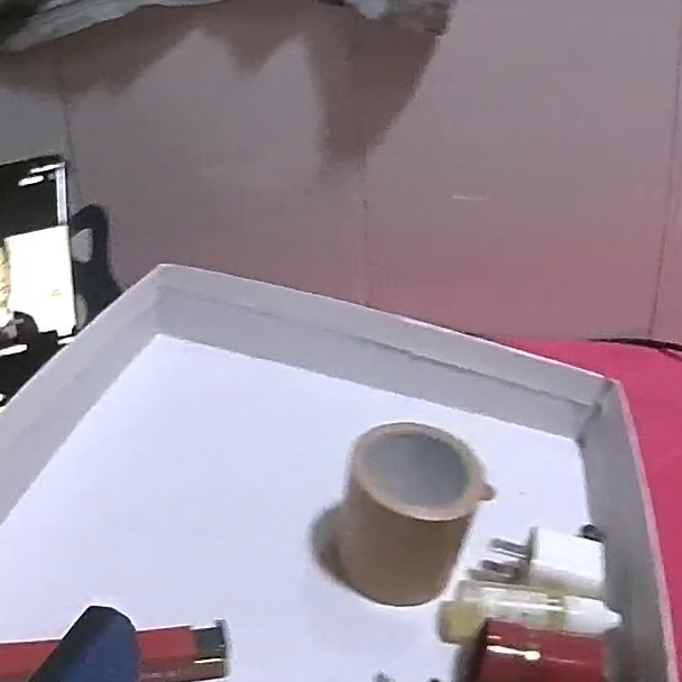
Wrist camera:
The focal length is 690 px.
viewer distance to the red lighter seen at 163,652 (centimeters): 19.9
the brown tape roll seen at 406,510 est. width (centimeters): 4.7
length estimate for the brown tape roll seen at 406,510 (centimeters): 7.0
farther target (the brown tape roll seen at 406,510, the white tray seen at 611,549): white tray
